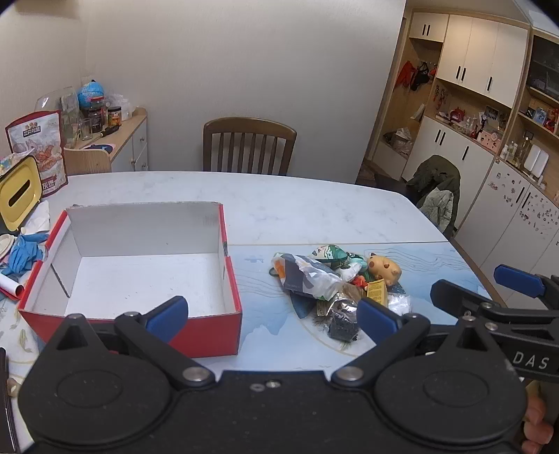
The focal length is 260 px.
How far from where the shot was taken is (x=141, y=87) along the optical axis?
95.5 centimetres

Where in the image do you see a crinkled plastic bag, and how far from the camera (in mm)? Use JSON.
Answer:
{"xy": [307, 276], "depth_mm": 354}

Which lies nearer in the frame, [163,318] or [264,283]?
[163,318]

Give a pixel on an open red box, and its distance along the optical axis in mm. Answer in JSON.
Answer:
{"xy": [213, 332], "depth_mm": 267}

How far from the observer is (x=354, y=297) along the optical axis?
1.282 ft

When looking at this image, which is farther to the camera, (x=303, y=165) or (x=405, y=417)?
(x=303, y=165)

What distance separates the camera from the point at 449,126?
6.282 ft

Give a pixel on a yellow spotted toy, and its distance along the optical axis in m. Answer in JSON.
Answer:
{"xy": [384, 267], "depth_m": 0.454}

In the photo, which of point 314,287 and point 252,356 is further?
point 314,287

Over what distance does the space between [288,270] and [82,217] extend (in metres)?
0.350

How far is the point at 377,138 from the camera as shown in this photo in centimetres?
294.2

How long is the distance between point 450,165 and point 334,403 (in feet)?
5.974

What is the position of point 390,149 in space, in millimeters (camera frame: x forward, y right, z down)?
(2762, 1380, -1052)

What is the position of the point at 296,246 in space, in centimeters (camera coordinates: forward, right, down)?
(51.8, 4.4, 1.6)

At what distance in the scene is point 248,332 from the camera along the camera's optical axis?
0.352 m

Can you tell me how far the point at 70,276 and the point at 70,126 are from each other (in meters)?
0.683

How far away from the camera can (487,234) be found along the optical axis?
160.5 centimetres

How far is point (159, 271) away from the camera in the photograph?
40.3 cm

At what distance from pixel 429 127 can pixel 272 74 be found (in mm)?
1932

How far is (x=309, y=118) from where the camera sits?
4.183ft
